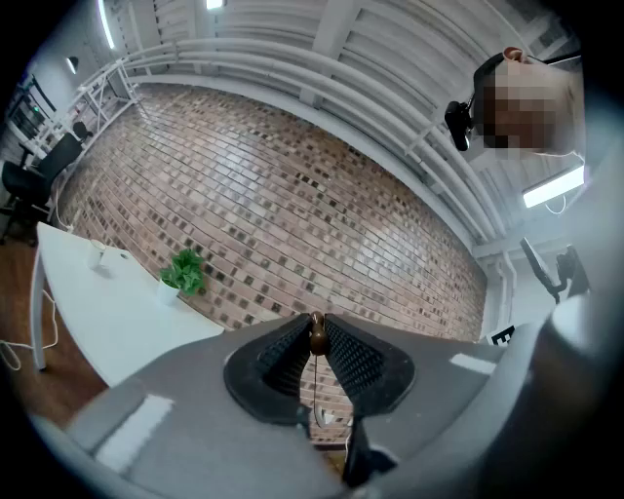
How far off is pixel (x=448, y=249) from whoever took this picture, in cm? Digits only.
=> 125.8
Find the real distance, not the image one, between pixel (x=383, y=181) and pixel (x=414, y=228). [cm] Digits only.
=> 49.3
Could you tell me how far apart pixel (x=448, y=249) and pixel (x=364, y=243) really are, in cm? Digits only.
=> 113.0
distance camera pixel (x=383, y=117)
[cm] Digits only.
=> 91.9
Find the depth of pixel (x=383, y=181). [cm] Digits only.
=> 115.5
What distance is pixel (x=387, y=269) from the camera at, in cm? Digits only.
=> 97.5
